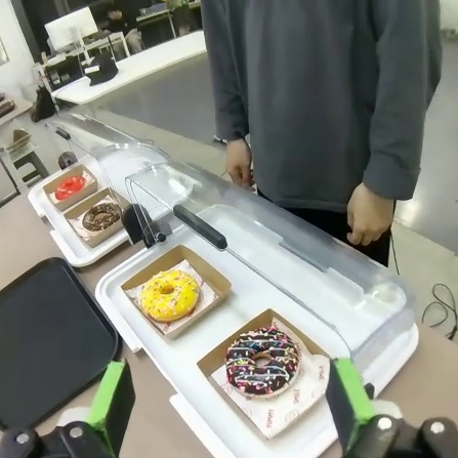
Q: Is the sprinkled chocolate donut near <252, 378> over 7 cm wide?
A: yes
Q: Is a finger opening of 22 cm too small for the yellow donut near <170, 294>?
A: no
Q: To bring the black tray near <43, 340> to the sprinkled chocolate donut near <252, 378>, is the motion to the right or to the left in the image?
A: right
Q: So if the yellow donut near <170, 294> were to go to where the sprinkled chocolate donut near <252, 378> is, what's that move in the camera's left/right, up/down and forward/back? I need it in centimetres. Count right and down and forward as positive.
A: (11.1, 8.8, -12.1)
